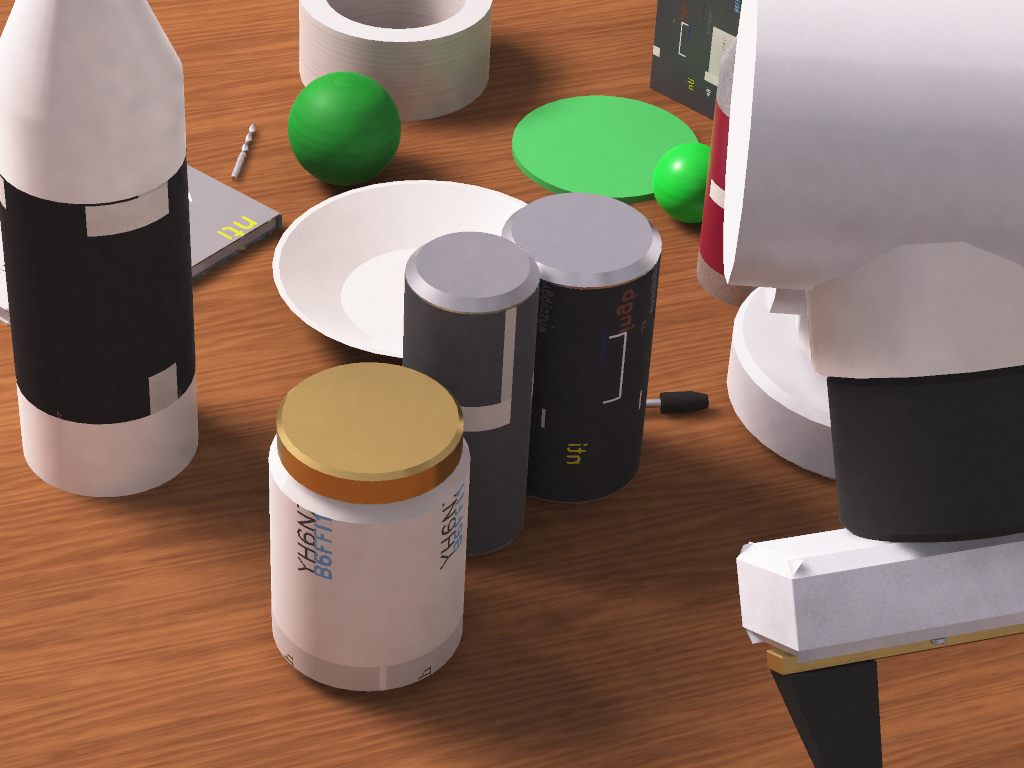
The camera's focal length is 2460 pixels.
How long is the jar near [368, 526], as best you can tell? Tell me briefly.
Answer: Physically, the jar near [368, 526] is about 12.7 centimetres in length.
Depth reading at the can near [480, 363]? Answer in a sentence.
Answer: The picture puts the can near [480, 363] at a depth of 96.1 centimetres.
Quick check: width of the jar near [368, 526]? Tell me briefly.
Answer: Edge to edge, the jar near [368, 526] spans 7.4 centimetres.
What's the depth to the ball near [344, 128]? Answer in a sentence.
Answer: Judging by eye, the ball near [344, 128] is 120.6 centimetres from the camera.
Any idea how wide the ball near [344, 128] is? Tell me briefly.
Answer: The true width of the ball near [344, 128] is 5.5 centimetres.
Work out how far the jar near [368, 526] is from the camera's viewpoint. Answer in a sentence.
Answer: The camera sees the jar near [368, 526] at a depth of 90.4 centimetres.
